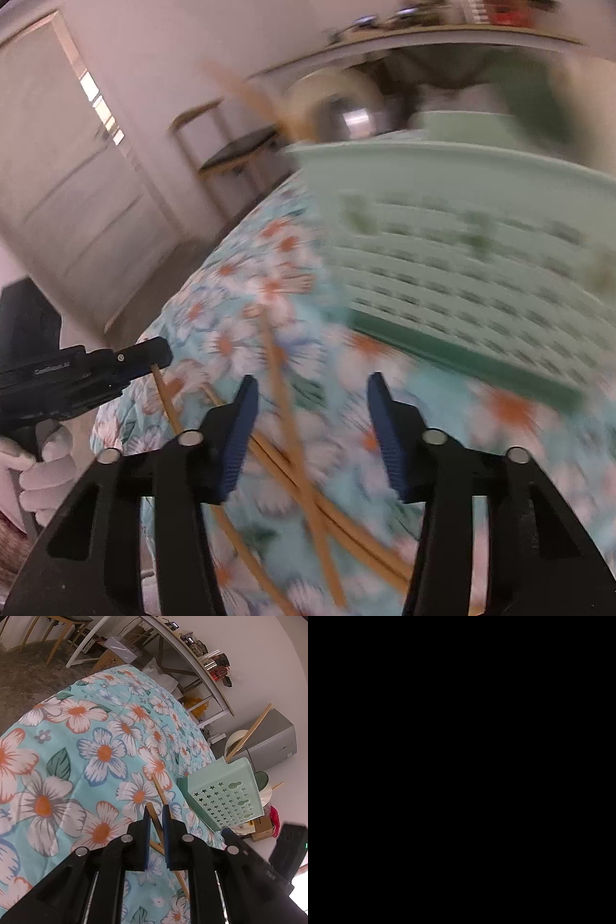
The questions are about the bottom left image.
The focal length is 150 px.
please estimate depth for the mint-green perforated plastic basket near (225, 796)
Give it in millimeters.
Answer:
It's 242 millimeters away.
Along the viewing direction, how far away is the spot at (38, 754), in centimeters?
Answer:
I'd estimate 9.7 centimeters.
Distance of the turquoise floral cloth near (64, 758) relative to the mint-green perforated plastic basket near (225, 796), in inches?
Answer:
I'd say 10.0 inches.
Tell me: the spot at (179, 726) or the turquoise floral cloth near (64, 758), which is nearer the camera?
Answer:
The nearer one is the turquoise floral cloth near (64, 758).
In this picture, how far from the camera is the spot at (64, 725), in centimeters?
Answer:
Maybe 12.6 centimeters.
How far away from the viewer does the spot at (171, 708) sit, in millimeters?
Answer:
373 millimeters, roughly.
